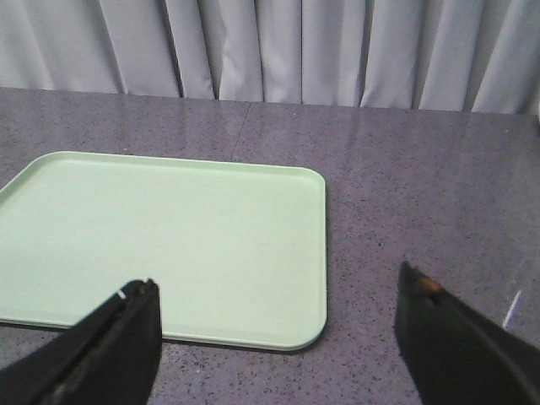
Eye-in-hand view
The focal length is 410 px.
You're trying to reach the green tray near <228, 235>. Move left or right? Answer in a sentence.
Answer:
The green tray near <228, 235> lies to the gripper's left.
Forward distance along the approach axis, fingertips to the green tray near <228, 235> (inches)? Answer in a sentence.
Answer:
Moving straight along its axis, the tool tip reaches the level of the green tray near <228, 235> after 11.8 inches.
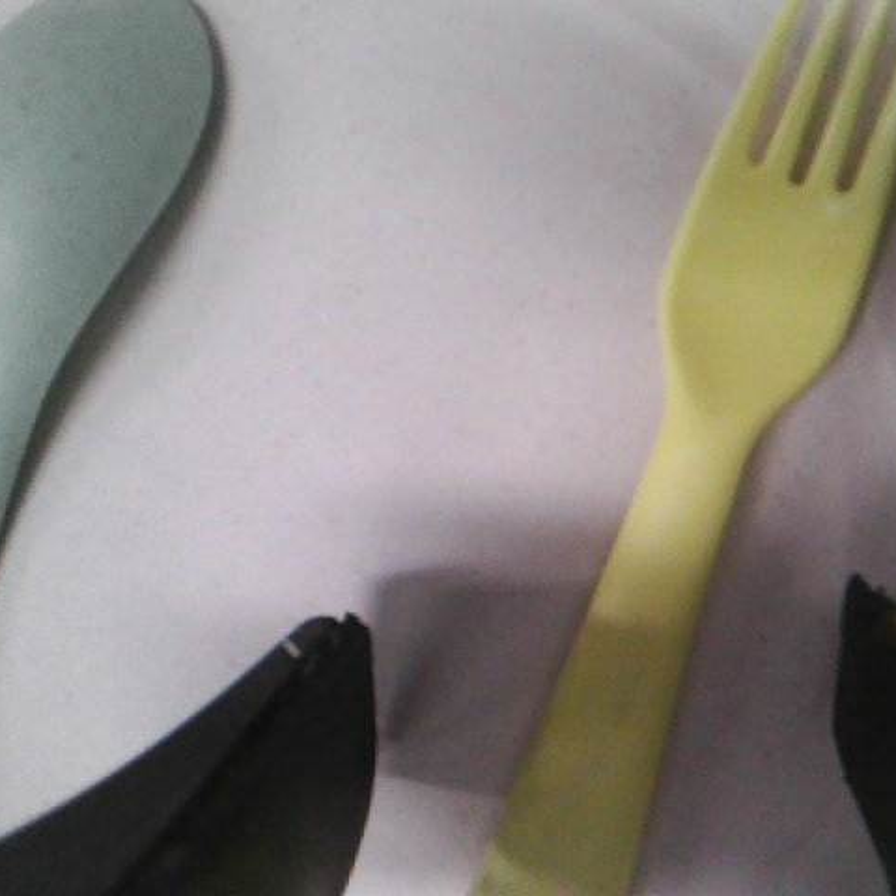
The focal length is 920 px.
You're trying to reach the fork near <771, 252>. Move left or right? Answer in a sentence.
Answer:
The fork near <771, 252> lies to the gripper's right.
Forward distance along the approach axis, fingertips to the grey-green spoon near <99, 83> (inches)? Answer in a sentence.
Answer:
Moving straight along its axis, the tool tip reaches the level of the grey-green spoon near <99, 83> after 1.4 inches.
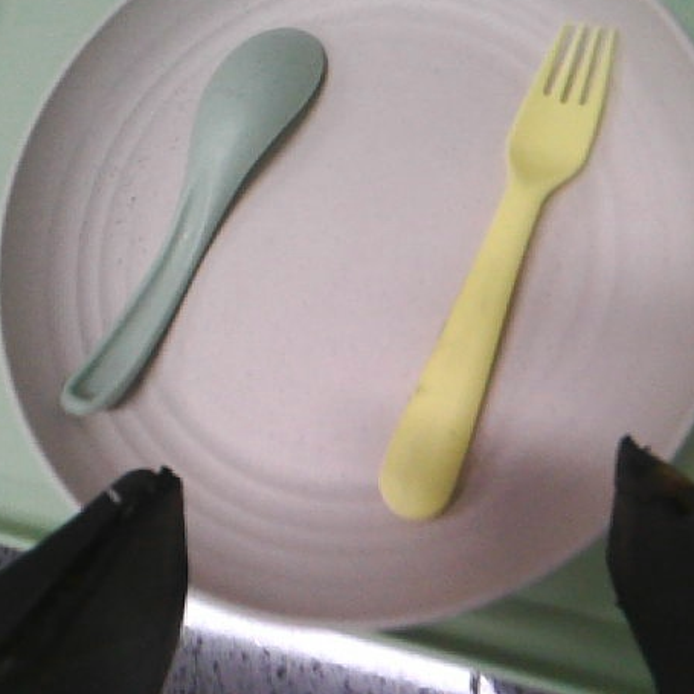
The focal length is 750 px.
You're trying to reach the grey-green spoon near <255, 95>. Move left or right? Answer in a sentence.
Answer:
The grey-green spoon near <255, 95> lies to the gripper's left.
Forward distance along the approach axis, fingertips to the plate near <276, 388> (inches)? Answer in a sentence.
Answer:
Moving straight along its axis, the tool tip reaches the level of the plate near <276, 388> after 4.7 inches.
